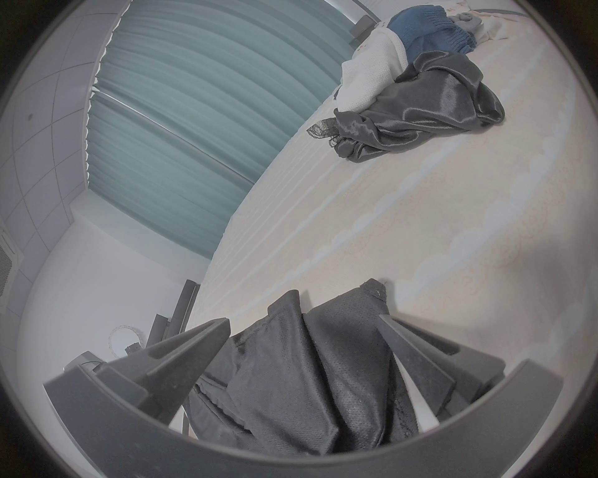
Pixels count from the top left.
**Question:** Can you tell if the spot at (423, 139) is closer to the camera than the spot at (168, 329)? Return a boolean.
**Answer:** true

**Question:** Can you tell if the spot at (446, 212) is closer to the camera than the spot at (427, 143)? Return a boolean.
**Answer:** true

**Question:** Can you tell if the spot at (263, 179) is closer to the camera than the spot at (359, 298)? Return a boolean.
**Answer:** false

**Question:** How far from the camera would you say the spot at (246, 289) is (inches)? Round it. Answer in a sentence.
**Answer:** The z-distance from the camera to the spot at (246, 289) is 12 inches.

